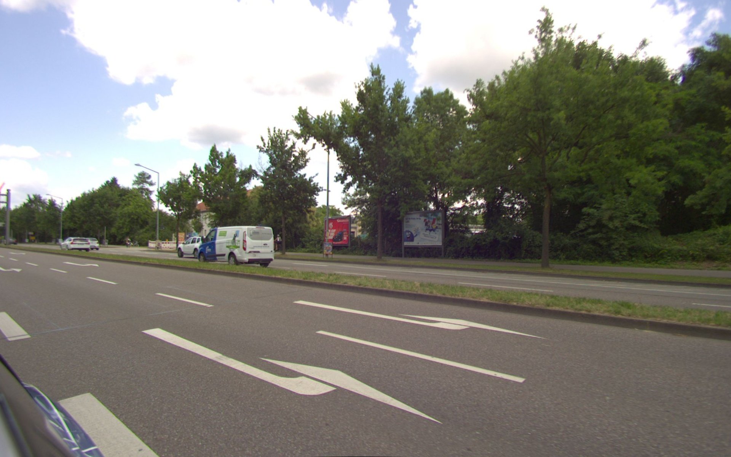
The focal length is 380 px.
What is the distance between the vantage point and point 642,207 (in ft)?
69.2

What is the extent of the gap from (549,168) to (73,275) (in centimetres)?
2084

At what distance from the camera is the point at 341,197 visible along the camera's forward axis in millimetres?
34655

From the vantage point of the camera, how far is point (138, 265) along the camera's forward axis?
18586 millimetres

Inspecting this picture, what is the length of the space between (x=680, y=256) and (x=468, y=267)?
11.1 meters

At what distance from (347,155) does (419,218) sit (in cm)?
992

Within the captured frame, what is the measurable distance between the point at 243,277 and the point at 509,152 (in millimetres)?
16277

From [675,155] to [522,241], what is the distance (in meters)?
9.18

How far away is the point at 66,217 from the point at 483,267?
8698 cm

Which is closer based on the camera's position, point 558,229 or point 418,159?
point 418,159

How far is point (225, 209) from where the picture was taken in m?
36.8

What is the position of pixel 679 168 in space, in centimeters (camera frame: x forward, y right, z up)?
(2103, 1768, 314)

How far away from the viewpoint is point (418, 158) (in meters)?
20.4

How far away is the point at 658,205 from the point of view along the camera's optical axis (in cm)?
2110

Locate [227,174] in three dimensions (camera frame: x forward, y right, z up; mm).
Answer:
(36319, -12607, 4901)

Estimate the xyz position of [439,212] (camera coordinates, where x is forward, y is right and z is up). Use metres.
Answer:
(29.16, 6.13, 1.09)

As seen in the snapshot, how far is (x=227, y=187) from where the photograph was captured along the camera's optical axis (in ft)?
120

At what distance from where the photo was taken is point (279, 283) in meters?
10.8

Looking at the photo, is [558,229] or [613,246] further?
[558,229]

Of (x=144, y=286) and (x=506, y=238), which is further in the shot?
(x=506, y=238)

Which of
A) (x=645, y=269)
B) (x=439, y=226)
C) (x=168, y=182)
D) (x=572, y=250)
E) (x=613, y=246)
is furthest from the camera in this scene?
(x=168, y=182)

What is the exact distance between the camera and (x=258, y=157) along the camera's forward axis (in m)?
29.9

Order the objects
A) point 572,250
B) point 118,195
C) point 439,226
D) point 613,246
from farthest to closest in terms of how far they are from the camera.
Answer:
point 118,195 → point 439,226 → point 572,250 → point 613,246
